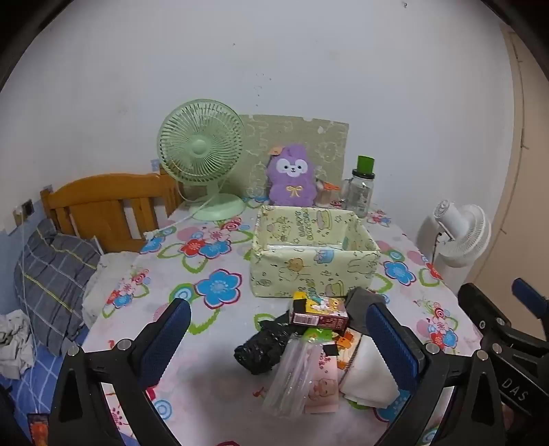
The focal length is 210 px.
Calculate the distance from the spot at pixel <242, 353> to the spot at pixel <129, 175>. Give it in meters. Just the number.
=> 0.736
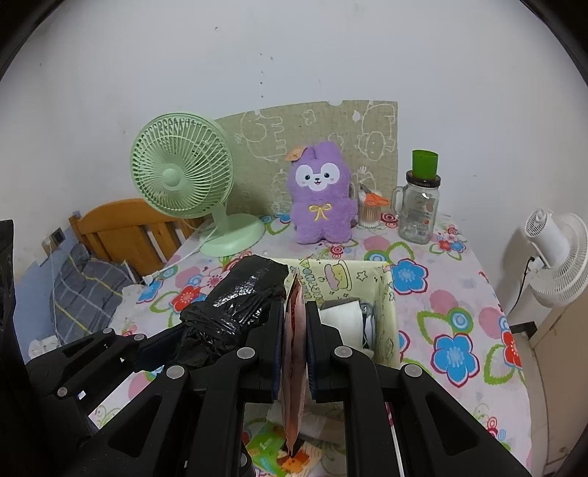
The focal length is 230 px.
Calculate the distance from the spot at pixel <141, 259> to the spot at pixel <380, 294>. Give it in meters. Just the number.
=> 0.952
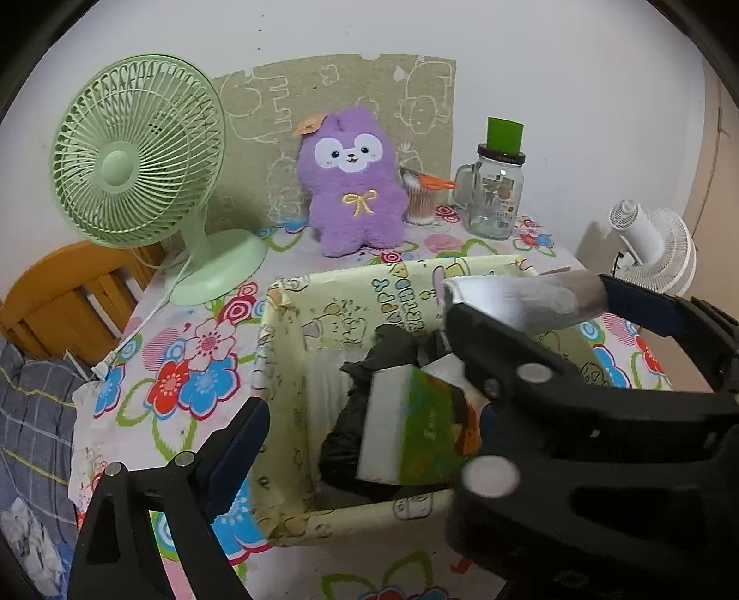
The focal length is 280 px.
Calculate the distance from the spot at pixel <379, 381> to the spot at pixel <200, 391>. Give it in meters. Just the number.
=> 0.207
